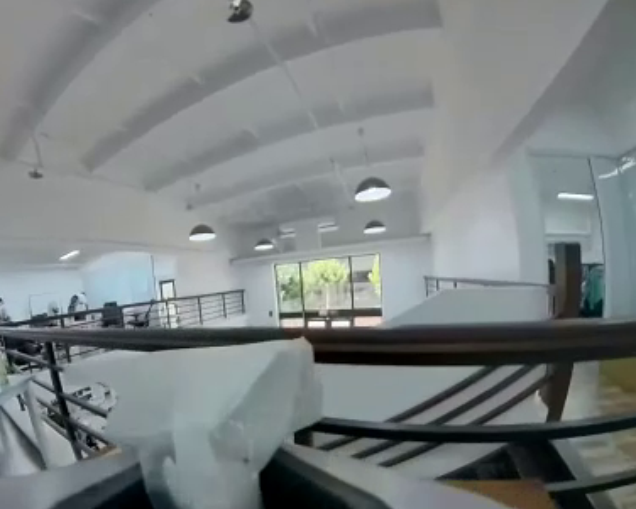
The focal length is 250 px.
Give me the range from the camera to point (x=286, y=112). Reply in plain English. It's about 12.0 feet away.
Using depth, how far is point (x=132, y=166) from point (x=364, y=83)? Reply in plain English. My estimate is 12.6 feet.
In this picture, how far from the camera is point (x=220, y=161)? Reply in plain English. Maybe 13.7 feet.
please estimate depth for point (x=132, y=166)
Reply in plain English. Maybe 12.1 feet.
